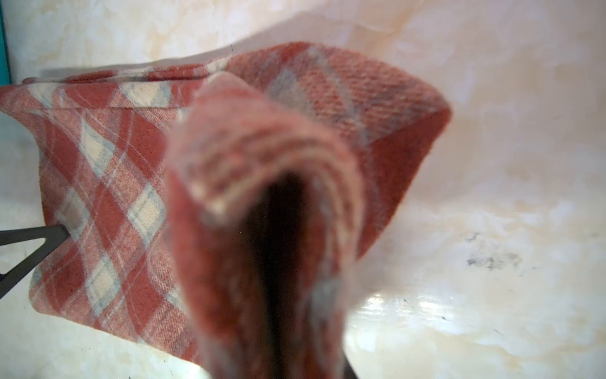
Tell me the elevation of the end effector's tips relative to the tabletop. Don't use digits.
Seven centimetres
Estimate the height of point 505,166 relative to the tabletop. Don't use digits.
Zero centimetres
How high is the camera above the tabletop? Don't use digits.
Sixteen centimetres
